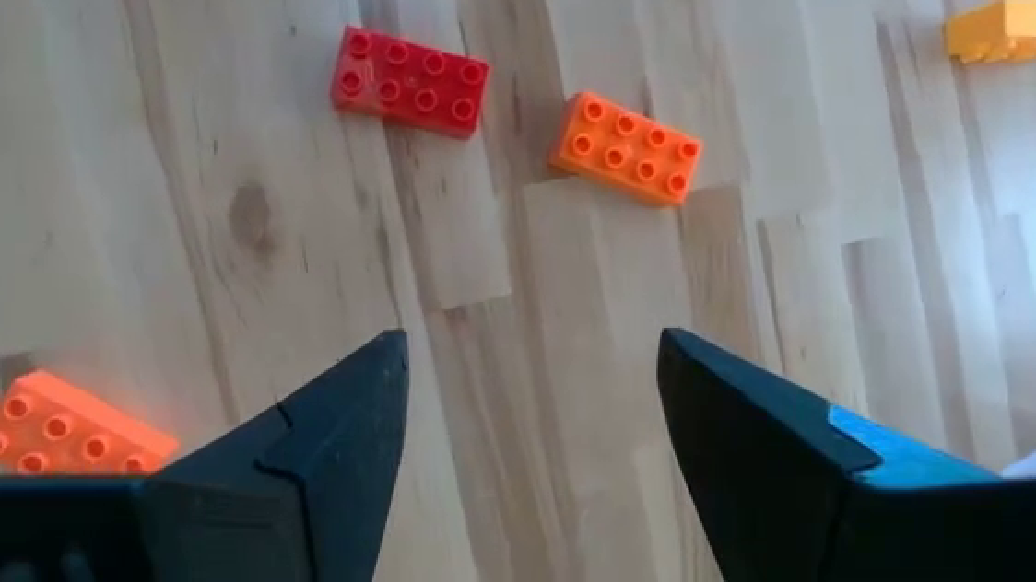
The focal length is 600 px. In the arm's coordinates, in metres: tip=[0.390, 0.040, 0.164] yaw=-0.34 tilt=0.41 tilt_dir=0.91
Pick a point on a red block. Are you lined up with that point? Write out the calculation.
Red block: pixel (408, 83)
Where the gripper would land: (455, 302)
Offset right in the image ≈ -0.023 m
Offset up in the image ≈ 0.095 m
Image right, in the arm's axes = (cos(yaw), sin(yaw)) = (cos(-0.34), sin(-0.34)) = (0.943, -0.333)
Image up, in the arm's axes = (-sin(yaw), cos(yaw)) = (0.333, 0.943)
Move = offset right * image right + offset up * image up = -0.023 * (0.943, -0.333) + 0.095 * (0.333, 0.943) = (0.010, 0.097) m
Goal = tip + move = (0.390, 0.040) + (0.010, 0.097) = (0.400, 0.137) m
Length of the move = sqrt(0.010^2 + 0.097^2) = 0.098 m
Lined up (within 0.02 m)? 0.098 >= 0.02, so no
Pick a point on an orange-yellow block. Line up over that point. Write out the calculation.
Orange-yellow block: pixel (616, 148)
Where the gripper would land: (455, 302)
Offset right in the image ≈ 0.070 m
Offset up in the image ≈ 0.070 m
Image right, in the arm's axes = (cos(yaw), sin(yaw)) = (cos(-0.34), sin(-0.34)) = (0.943, -0.333)
Image up, in the arm's axes = (-sin(yaw), cos(yaw)) = (0.333, 0.943)
Move = offset right * image right + offset up * image up = 0.070 * (0.943, -0.333) + 0.070 * (0.333, 0.943) = (0.089, 0.043) m
Goal = tip + move = (0.390, 0.040) + (0.089, 0.043) = (0.479, 0.083) m
Length of the move = sqrt(0.089^2 + 0.043^2) = 0.099 m
Lined up before moving (within 0.02 m)? 0.099 >= 0.02, so no
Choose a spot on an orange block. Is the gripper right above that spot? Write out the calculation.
Orange block: pixel (56, 431)
Where the gripper would land: (455, 302)
Offset right in the image ≈ -0.158 m
Offset up in the image ≈ -0.047 m
Image right, in the arm's axes = (cos(yaw), sin(yaw)) = (cos(-0.34), sin(-0.34)) = (0.943, -0.333)
Image up, in the arm's axes = (-sin(yaw), cos(yaw)) = (0.333, 0.943)
Move = offset right * image right + offset up * image up = -0.158 * (0.943, -0.333) + (-0.047) * (0.333, 0.943) = (-0.165, 0.008) m
Goal = tip + move = (0.390, 0.040) + (-0.165, 0.008) = (0.225, 0.048) m
Length of the move = sqrt((-0.165)^2 + 0.008^2) = 0.165 m
Lined up (within 0.02 m)? 0.165 >= 0.02, so no
